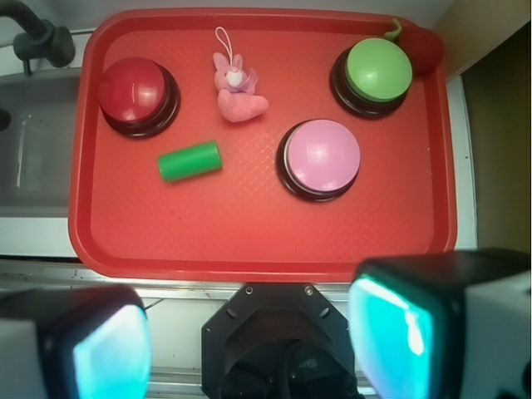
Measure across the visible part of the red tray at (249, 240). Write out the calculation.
Actual span ≈ 40.7 cm
Opposite edges: (75, 143), (450, 147)
Span in pixels = √((450 − 75)² + (147 − 143)²) = 375 px
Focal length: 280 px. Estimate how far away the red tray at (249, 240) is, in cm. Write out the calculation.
Distance = focal length × actual span ÷ span in pixels = 280 × 40.7 ÷ 375 = 30.4 cm
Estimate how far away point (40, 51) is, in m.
0.278
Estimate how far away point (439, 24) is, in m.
0.287
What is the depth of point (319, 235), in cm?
29.5
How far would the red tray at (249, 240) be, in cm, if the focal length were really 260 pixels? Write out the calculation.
Distance = focal length × actual span ÷ span in pixels = 260 × 40.7 ÷ 375 = 28.2 cm
